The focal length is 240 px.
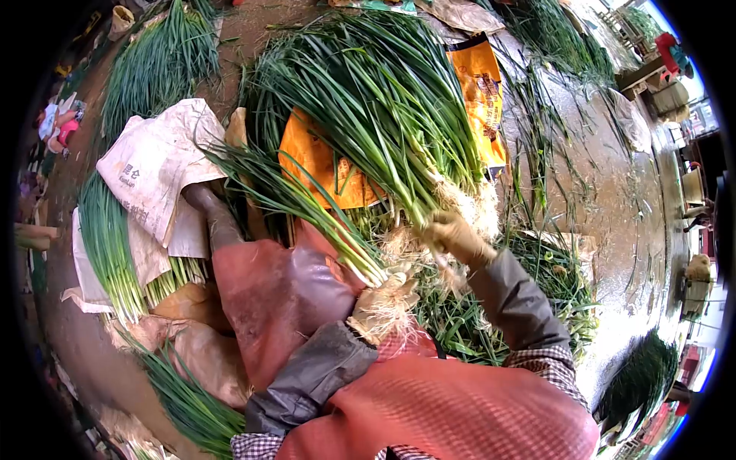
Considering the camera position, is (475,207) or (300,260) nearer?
(300,260)

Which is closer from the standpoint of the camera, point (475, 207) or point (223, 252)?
point (223, 252)

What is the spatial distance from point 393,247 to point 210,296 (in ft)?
2.114

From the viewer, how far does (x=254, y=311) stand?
0.361 metres

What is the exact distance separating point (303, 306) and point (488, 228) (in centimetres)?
60.2

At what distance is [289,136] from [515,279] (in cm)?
60.7

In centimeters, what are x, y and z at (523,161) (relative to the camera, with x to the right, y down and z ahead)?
(61.5, -28.8, 80.4)

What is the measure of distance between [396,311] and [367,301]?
4.8 centimetres

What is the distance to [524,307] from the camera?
0.318 meters

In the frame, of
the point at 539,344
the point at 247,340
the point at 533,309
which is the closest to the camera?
the point at 539,344

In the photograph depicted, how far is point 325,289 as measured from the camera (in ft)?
1.214

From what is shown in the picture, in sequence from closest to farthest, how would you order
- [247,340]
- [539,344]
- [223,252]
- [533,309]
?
[539,344]
[533,309]
[247,340]
[223,252]

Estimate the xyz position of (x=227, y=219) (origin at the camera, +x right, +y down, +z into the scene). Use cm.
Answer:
(-42.8, -3.4, 58.9)

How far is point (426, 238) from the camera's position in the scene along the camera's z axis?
0.397m

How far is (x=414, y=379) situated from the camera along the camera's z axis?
0.259 meters

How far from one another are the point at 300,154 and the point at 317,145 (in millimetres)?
51

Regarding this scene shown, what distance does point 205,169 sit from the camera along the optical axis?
600mm

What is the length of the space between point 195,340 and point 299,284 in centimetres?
57.2

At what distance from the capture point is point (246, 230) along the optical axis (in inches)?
26.55

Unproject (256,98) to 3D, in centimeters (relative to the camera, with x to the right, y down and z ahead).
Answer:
(-40.1, -45.4, 63.6)

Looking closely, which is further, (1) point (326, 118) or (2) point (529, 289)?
(1) point (326, 118)

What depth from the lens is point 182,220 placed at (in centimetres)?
64.1

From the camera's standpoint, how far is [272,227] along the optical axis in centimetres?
65.0
